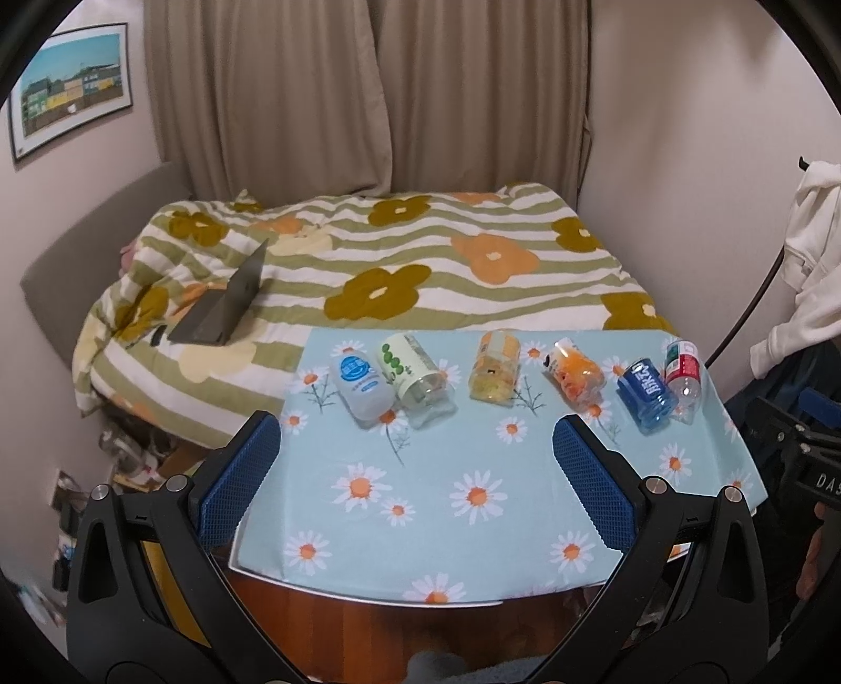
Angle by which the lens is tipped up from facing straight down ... 45 degrees
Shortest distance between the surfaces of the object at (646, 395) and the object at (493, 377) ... 15.2 centimetres
